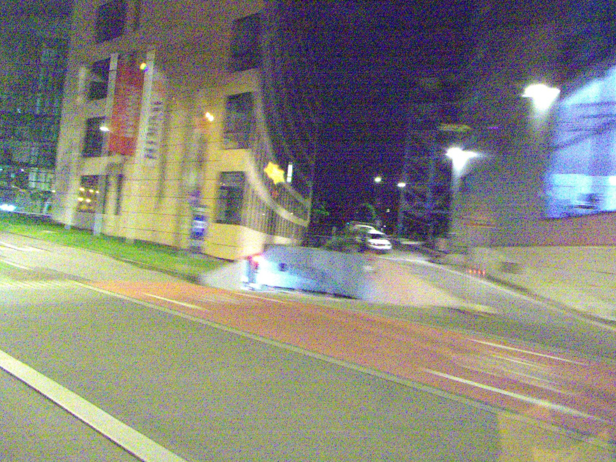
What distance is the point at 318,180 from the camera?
75517 mm

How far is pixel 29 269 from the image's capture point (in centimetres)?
850

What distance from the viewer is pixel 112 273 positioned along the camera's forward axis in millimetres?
9709

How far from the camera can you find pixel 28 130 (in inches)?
1892

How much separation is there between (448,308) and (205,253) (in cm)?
1143

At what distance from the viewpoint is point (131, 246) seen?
14814 millimetres

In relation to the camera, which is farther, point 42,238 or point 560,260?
point 560,260

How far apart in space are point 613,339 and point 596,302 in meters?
13.3

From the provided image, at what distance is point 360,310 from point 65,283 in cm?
589

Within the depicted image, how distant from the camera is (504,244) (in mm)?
18816

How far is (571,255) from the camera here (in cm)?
1920

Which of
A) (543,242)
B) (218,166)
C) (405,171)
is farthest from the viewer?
(405,171)

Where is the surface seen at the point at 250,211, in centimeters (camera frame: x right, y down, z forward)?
(-314, -102, 2088)

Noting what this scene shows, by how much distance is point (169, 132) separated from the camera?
65.4 feet

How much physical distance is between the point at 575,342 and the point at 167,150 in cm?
1880

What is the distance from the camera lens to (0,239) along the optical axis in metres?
14.2

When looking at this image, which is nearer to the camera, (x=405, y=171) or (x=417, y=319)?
(x=417, y=319)

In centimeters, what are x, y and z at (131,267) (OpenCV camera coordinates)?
(-525, 106, 1147)

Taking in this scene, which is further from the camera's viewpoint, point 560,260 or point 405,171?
point 405,171

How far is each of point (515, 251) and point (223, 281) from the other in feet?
51.7

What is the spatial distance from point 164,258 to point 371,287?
1241 centimetres

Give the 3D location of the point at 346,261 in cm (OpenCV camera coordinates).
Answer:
(271, 207, 2676)

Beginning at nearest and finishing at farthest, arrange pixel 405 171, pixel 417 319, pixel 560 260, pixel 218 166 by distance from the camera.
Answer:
pixel 417 319 < pixel 218 166 < pixel 560 260 < pixel 405 171
